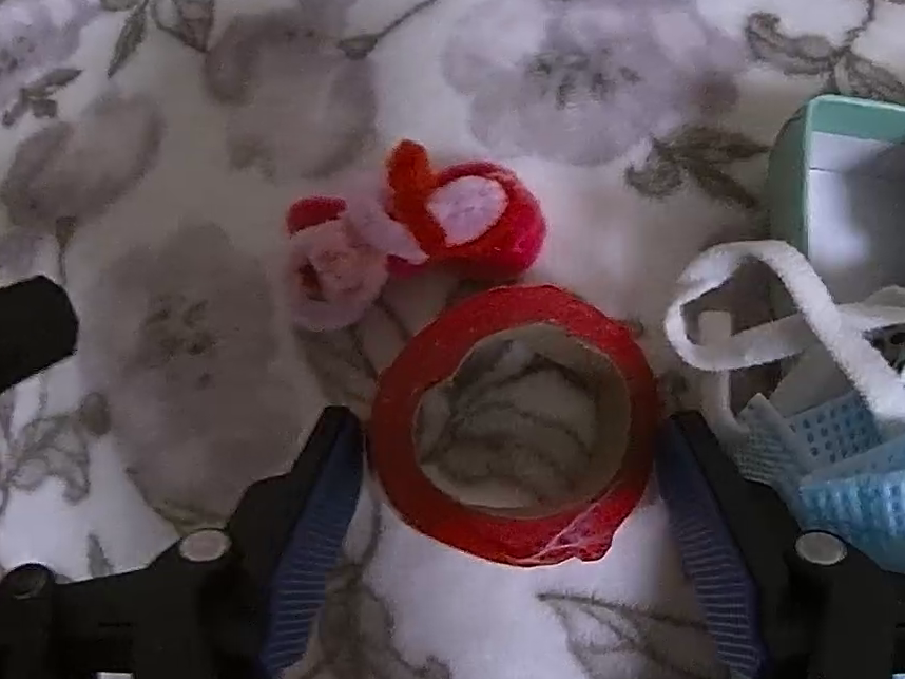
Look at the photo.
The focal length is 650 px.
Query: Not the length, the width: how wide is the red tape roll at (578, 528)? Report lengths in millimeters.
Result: 56 millimeters
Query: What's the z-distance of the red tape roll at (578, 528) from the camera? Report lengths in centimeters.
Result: 11 centimeters
